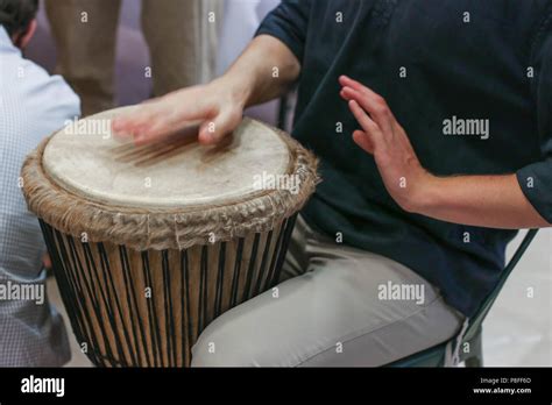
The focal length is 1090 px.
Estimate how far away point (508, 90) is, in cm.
135.4
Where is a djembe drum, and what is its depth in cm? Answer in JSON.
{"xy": [162, 231], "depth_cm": 128.1}
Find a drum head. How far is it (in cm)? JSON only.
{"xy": [163, 165], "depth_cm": 137.7}
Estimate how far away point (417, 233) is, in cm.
144.2
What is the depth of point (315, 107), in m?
1.502
